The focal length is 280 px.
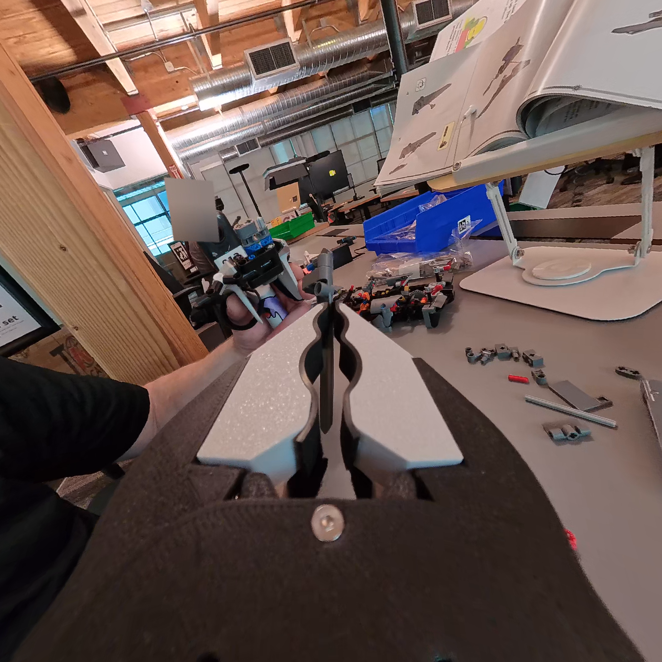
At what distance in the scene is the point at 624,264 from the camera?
33.9cm

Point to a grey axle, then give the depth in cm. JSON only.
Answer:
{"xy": [569, 412], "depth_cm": 21.5}

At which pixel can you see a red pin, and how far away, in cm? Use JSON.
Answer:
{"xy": [517, 378], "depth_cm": 25.7}

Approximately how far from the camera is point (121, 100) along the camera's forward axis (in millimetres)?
3966

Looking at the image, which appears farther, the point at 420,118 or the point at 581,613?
the point at 420,118

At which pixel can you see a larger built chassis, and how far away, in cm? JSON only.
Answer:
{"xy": [401, 301], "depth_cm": 42.8}

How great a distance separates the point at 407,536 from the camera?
0.157ft

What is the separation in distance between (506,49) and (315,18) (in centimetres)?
585.2

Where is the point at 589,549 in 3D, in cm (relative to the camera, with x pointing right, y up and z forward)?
(13.9, -11.8, 15.0)

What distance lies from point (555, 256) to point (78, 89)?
5990mm

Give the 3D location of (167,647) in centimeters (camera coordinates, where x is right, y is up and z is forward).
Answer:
(-2.2, -4.2, 3.7)

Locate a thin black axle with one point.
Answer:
(327,376)

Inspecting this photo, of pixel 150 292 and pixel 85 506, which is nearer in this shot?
pixel 150 292

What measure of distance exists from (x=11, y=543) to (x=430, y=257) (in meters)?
0.644

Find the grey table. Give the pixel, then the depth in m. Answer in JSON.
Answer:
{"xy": [552, 476], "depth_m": 0.185}

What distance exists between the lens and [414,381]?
8.5cm

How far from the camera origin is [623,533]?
0.150 meters

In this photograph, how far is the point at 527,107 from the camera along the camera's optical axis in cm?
27.1

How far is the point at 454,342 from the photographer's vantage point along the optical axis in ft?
1.119

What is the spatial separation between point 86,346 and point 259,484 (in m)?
0.770

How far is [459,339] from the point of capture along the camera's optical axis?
0.344m

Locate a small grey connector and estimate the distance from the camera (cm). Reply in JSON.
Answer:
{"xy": [322, 288], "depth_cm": 14.1}

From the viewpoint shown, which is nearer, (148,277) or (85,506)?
(148,277)
